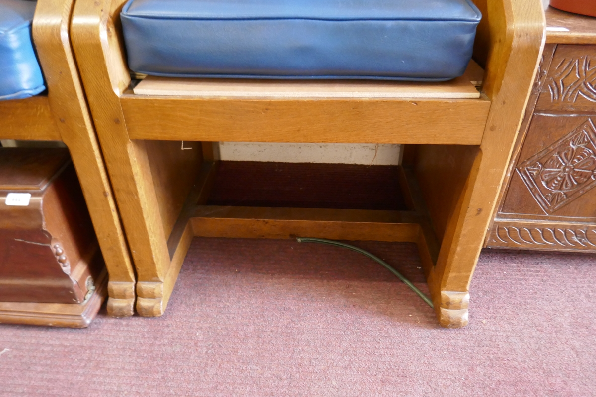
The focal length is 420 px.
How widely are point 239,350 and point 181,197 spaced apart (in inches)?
17.7

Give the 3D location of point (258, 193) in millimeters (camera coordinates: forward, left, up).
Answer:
(1312, 124, 16)

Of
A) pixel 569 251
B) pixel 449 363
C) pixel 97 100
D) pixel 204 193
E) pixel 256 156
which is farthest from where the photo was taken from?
pixel 256 156

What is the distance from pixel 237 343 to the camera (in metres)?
0.85

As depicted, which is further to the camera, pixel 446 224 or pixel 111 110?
pixel 446 224

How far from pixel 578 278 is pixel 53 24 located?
3.95ft

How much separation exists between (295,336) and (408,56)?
58 cm

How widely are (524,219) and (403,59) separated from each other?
0.54m

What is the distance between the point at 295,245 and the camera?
3.64ft

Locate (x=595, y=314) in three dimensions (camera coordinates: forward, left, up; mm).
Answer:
(924, -657, -256)

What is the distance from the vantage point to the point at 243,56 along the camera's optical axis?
0.66 metres

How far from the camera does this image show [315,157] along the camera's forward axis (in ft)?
4.84

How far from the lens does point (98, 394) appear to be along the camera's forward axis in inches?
30.0

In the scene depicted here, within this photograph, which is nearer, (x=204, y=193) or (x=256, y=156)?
(x=204, y=193)

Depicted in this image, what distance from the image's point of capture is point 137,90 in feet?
2.23

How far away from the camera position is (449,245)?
2.79 ft

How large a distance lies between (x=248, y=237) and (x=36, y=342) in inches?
20.6

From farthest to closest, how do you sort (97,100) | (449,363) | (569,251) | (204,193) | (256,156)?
(256,156), (204,193), (569,251), (449,363), (97,100)

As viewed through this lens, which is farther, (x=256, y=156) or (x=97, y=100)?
(x=256, y=156)

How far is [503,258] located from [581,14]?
0.58 metres

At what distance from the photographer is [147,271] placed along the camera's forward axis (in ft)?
2.90

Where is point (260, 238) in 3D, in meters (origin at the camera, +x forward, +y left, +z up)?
(1.13, 0.10, -0.11)

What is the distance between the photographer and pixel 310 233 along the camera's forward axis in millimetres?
1112
